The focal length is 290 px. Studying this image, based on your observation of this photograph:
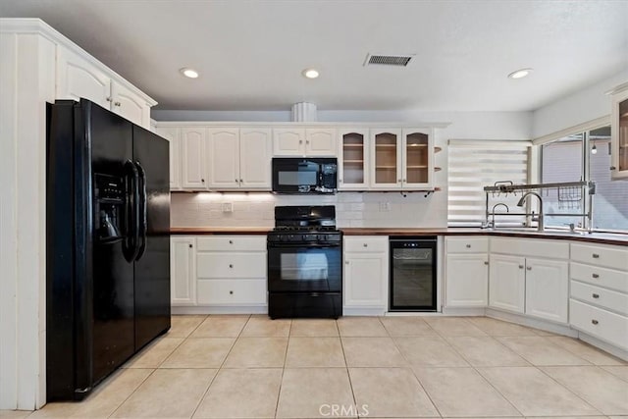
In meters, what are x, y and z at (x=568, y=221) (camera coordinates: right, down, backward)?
(2.79, 0.13, -3.19)

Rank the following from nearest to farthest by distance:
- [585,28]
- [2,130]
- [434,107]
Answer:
1. [2,130]
2. [585,28]
3. [434,107]

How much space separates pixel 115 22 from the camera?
6.32 feet

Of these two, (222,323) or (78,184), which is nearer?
(78,184)

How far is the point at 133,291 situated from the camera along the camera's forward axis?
6.78 ft

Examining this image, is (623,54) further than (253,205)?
No

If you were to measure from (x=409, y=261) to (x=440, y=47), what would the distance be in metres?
1.93

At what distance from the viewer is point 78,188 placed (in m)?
1.62

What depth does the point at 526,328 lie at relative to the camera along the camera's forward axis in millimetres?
2705

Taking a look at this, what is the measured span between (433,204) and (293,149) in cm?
185

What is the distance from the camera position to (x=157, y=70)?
2.58 m

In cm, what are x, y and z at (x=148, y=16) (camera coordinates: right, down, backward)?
(-106, -124, -187)

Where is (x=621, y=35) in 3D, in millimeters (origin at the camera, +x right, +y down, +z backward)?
(2181, -1232, -2064)

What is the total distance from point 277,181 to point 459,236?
201 cm

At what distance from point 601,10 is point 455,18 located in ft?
2.83

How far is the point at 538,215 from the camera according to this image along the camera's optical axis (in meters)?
3.07

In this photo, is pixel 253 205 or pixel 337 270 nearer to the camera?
pixel 337 270

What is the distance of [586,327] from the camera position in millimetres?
2328

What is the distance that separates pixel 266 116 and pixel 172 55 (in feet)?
4.63

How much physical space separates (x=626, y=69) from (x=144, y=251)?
430 centimetres

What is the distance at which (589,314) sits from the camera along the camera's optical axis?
2309 millimetres

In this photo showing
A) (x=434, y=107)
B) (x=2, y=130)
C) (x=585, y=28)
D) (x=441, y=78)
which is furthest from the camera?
(x=434, y=107)

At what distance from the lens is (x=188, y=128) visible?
326 centimetres
